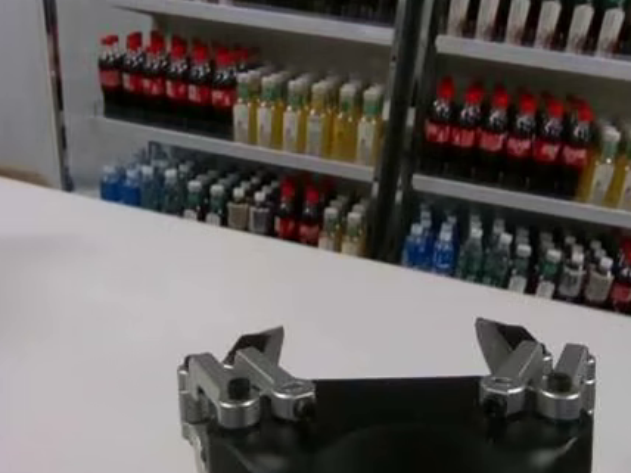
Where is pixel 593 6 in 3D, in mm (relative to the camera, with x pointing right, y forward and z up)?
(679, 1112, 563)

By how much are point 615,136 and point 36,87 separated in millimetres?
2395

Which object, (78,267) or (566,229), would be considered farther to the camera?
(566,229)

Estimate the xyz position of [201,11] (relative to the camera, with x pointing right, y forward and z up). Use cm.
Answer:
(-30.7, 136.2, 61.5)

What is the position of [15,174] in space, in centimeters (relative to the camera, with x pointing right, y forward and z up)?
(-145.9, 255.9, 30.5)

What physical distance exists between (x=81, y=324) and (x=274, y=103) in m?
1.033

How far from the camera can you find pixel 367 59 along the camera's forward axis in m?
1.553

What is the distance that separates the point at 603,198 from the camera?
119.3cm

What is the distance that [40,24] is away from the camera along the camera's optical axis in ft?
7.316

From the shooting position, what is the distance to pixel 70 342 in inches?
17.77

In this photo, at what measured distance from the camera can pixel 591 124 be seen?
47.76 inches

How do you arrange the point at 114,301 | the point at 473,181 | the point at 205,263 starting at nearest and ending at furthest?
the point at 114,301 → the point at 205,263 → the point at 473,181

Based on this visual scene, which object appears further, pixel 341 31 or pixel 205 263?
pixel 341 31

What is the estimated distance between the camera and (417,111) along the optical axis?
3.992 ft

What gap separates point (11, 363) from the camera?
42.5 cm

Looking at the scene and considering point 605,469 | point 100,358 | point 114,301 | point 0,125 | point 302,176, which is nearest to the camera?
point 605,469

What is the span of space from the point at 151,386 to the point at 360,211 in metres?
1.099

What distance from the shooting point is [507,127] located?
124.0 centimetres

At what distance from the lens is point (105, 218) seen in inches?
26.85

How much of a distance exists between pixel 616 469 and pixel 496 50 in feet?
3.451

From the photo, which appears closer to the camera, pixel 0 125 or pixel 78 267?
pixel 78 267

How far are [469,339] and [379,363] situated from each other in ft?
0.355

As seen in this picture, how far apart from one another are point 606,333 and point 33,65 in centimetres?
255.7
